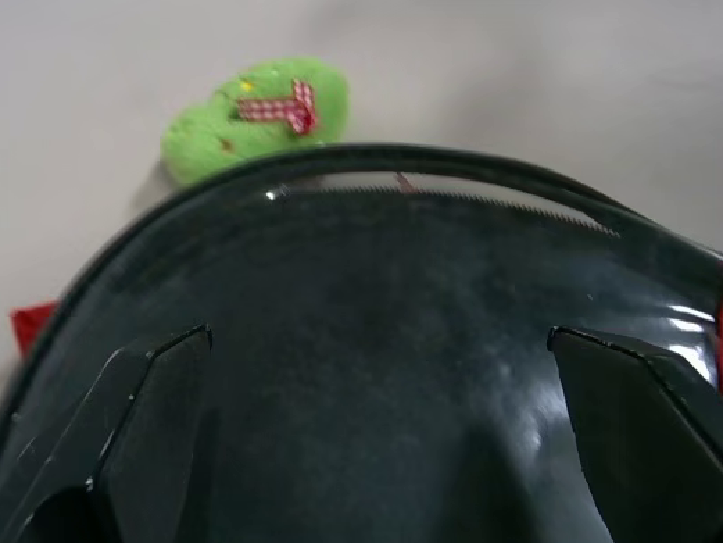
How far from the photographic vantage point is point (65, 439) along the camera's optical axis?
0.200ft

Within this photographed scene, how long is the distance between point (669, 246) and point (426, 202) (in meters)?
0.068

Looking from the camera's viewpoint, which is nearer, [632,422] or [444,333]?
[632,422]

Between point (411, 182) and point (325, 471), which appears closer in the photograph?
point (325, 471)

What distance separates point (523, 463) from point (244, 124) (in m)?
0.138

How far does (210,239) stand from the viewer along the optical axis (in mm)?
155

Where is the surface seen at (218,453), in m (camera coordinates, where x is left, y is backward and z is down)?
(0.029, -0.109, 0.037)

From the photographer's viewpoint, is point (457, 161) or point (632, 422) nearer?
point (632, 422)

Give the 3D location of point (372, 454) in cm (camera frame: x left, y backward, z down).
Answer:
(-0.2, -11.4, 3.9)

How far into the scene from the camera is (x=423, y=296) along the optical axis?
14.6 cm

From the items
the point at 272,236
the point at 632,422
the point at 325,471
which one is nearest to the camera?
the point at 632,422

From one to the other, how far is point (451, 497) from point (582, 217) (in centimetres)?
9.0

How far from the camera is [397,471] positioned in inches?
4.40

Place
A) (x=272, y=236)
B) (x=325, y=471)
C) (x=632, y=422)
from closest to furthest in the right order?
(x=632, y=422)
(x=325, y=471)
(x=272, y=236)

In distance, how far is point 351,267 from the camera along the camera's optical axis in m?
0.152

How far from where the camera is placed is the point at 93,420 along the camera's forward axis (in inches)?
2.51

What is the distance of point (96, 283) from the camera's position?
0.458ft

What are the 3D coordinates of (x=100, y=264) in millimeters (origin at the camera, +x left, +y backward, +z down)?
(70, -144, -2)

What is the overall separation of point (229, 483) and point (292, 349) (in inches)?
1.42

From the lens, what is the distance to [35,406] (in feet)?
0.369

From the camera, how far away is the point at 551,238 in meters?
0.156

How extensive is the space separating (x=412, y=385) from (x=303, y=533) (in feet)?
0.137

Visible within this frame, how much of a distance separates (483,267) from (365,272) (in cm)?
3.3
